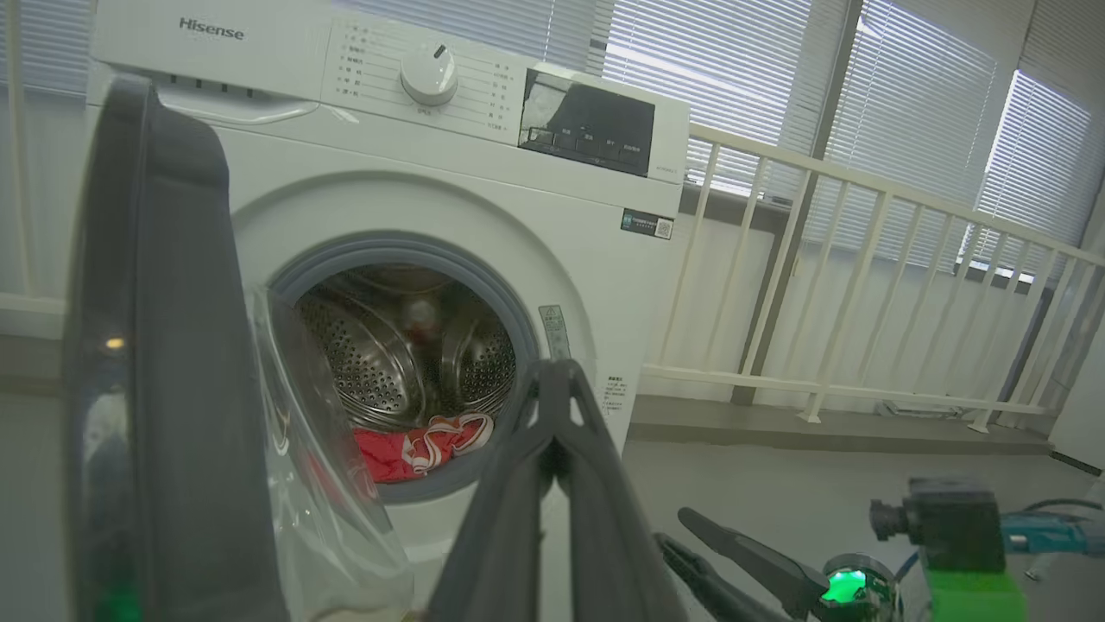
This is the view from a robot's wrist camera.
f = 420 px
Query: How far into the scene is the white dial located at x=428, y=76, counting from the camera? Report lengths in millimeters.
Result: 396 mm
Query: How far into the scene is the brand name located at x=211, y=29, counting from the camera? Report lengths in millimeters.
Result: 353 mm
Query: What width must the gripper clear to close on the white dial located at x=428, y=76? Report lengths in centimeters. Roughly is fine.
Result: 6 cm
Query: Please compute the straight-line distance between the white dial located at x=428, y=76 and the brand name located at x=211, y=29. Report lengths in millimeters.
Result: 193 mm
